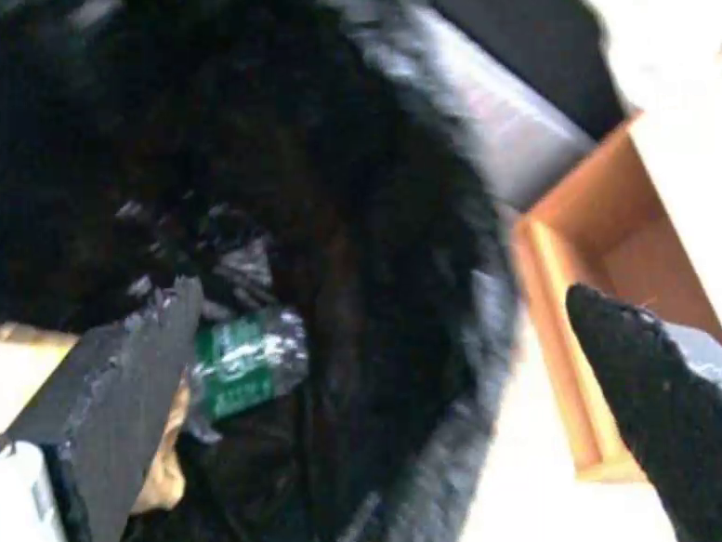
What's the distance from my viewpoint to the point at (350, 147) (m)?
0.254 metres.
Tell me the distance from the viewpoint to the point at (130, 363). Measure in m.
0.084 metres.
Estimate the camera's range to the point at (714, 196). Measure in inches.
26.4 inches.
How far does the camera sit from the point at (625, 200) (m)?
0.949 metres.
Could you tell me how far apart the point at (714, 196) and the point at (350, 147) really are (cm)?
67.0 centimetres.
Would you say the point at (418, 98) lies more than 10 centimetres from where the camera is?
Yes.
